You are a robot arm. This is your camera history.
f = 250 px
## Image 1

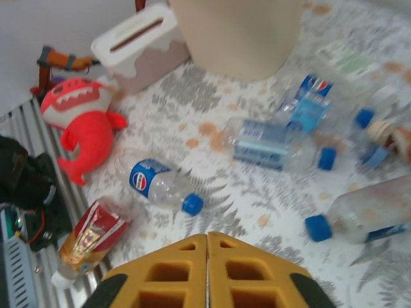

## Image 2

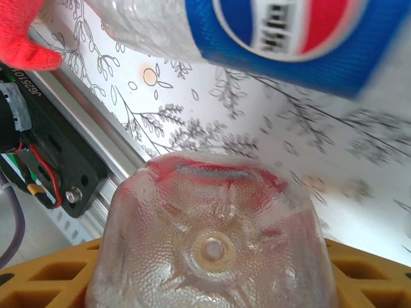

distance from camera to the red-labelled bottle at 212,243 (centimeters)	5.8
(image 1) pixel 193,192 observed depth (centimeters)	36.8
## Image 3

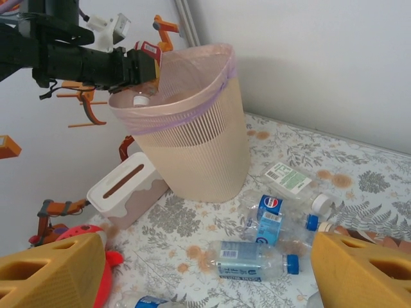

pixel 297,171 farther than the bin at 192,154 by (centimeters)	11.8
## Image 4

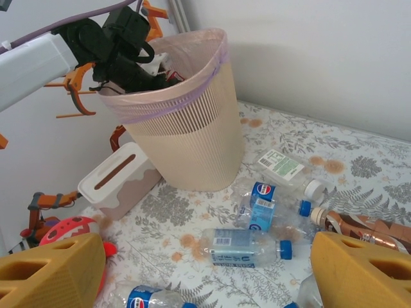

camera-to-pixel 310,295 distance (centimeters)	37.4
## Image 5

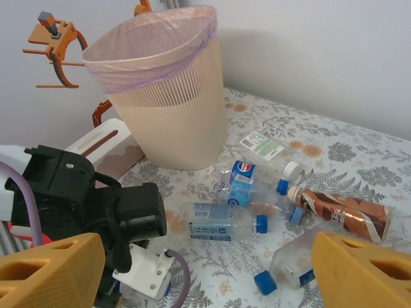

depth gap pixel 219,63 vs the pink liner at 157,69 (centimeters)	11.6
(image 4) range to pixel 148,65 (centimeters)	49.2
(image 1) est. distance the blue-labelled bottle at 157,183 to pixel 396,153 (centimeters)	33.8
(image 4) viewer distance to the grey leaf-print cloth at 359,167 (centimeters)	54.3
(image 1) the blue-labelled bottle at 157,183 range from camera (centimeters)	36.4
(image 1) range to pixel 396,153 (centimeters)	35.0
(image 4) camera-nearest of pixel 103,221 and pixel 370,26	pixel 370,26
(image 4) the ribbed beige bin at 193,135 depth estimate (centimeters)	48.4
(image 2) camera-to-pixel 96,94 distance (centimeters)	15.6
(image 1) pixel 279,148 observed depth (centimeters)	35.1
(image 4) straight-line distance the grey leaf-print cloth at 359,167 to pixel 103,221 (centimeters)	62.5
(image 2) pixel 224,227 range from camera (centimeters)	6.0
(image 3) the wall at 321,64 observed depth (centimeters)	62.1
